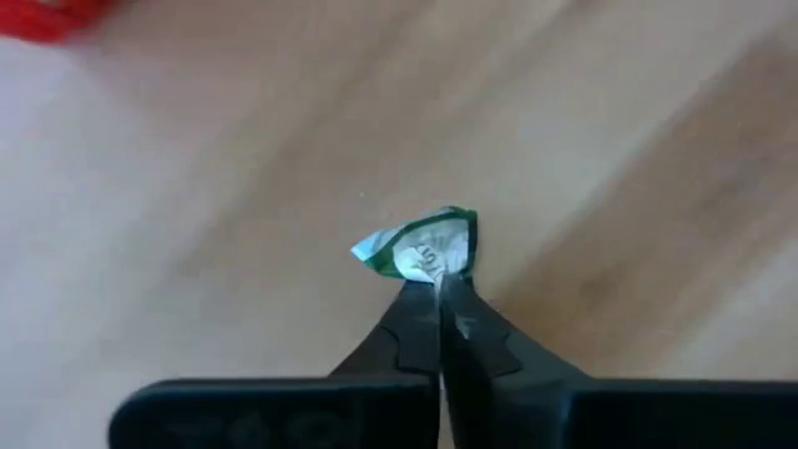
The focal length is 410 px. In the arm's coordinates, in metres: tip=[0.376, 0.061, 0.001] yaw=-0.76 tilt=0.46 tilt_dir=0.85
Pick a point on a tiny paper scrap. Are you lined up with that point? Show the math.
Tiny paper scrap: pixel (425, 250)
Where the gripper would land: (439, 298)
Gap right in the image ≈ -0.003 m
Gap up in the image ≈ 0.014 m
Image right, in the arm's axes = (cos(yaw), sin(yaw)) = (cos(-0.76), sin(-0.76)) = (0.725, -0.689)
Image up, in the arm's axes = (-sin(yaw), cos(yaw)) = (0.689, 0.725)
Move = gap right × image right + gap up × image up = -0.003 × (0.725, -0.689) + 0.014 × (0.689, 0.725) = (0.007, 0.012) m
Goal = tip + move = (0.376, 0.061) + (0.007, 0.012) = (0.383, 0.073) m
Length of the move = √(0.007² + 0.012²) = 0.014 m
Lined up (within 0.02 m)? 0.014 < 0.02, so yes
